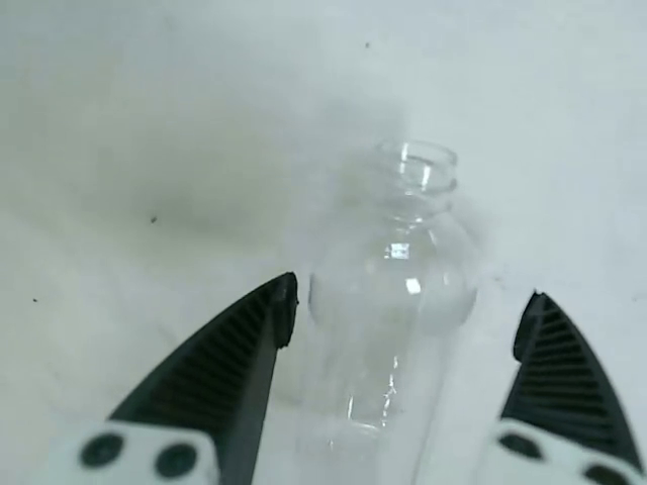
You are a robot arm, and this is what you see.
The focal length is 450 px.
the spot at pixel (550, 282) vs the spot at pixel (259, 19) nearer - the spot at pixel (259, 19)
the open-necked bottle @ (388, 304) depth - 147 millimetres
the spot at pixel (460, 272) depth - 146 millimetres
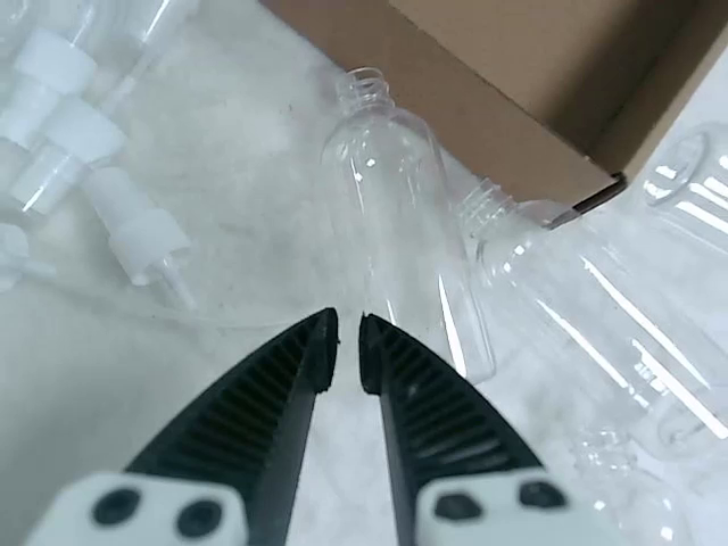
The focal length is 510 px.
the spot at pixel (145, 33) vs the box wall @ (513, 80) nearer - the spot at pixel (145, 33)
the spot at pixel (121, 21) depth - 205 millimetres
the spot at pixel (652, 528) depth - 210 millimetres
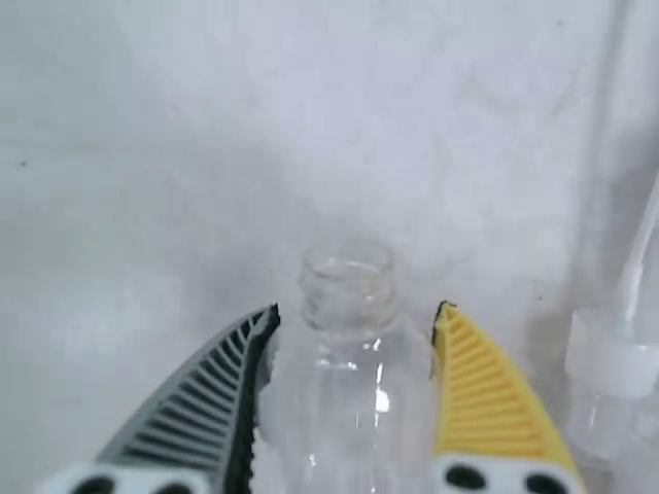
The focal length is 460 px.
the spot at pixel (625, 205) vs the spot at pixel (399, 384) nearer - the spot at pixel (399, 384)
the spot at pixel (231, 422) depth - 89 millimetres
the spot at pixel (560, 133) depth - 129 millimetres
